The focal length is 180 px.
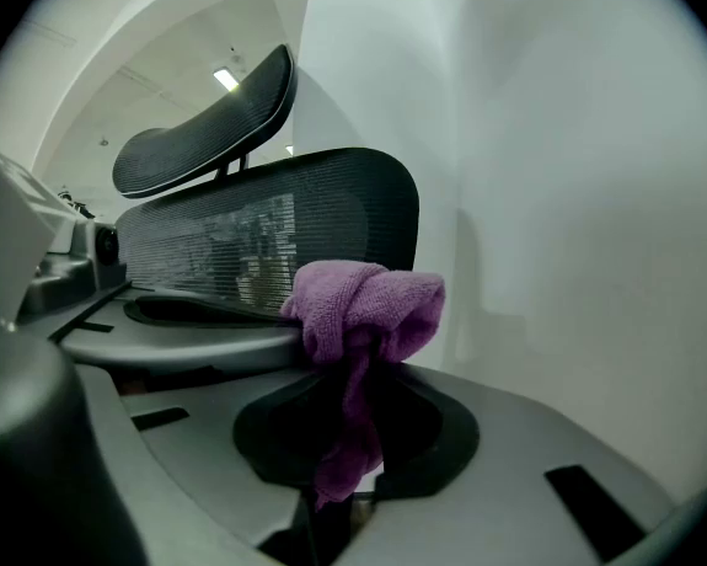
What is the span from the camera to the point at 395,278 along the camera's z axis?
3.84 inches

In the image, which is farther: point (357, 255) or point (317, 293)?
point (357, 255)

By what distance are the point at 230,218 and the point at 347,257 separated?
144 mm

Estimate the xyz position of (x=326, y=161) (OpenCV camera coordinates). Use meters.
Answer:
(-0.026, -0.114, 0.154)

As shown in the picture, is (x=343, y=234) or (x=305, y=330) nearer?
(x=305, y=330)

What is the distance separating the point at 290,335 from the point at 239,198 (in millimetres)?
173

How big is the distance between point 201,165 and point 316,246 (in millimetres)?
182

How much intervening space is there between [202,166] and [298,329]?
0.23 m

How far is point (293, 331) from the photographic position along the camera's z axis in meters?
0.10

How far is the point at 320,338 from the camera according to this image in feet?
0.31

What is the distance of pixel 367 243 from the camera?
15.1 centimetres

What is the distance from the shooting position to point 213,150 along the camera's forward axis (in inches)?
6.05

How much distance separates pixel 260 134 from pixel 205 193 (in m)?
0.11

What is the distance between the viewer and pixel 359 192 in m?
0.15

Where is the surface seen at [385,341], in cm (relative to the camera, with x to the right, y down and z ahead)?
(1.7, 3.2, 9.9)

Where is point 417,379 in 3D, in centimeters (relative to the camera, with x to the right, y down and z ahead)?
(2.9, 4.4, 7.7)

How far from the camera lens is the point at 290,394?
66 mm

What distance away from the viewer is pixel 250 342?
0.271 feet

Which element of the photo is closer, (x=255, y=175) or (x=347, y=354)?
(x=347, y=354)

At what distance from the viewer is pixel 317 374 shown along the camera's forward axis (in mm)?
86

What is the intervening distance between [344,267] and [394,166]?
0.345 feet
